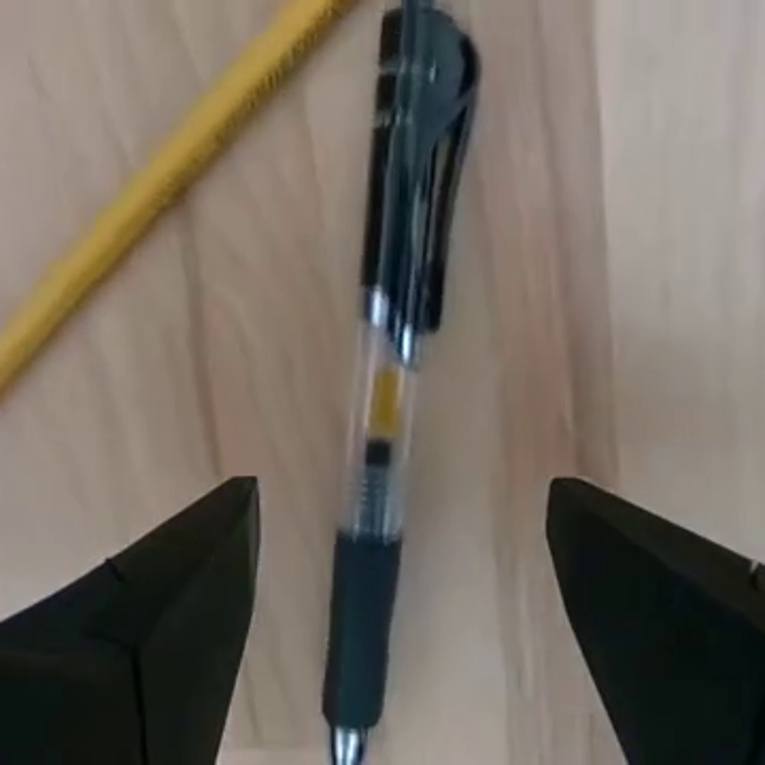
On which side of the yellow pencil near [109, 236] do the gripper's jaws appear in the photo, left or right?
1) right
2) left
1)
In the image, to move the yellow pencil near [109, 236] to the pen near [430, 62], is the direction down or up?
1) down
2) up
2)
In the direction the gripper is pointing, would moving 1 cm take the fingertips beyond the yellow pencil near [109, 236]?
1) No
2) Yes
1)
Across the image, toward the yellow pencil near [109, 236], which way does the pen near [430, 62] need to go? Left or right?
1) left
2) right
1)
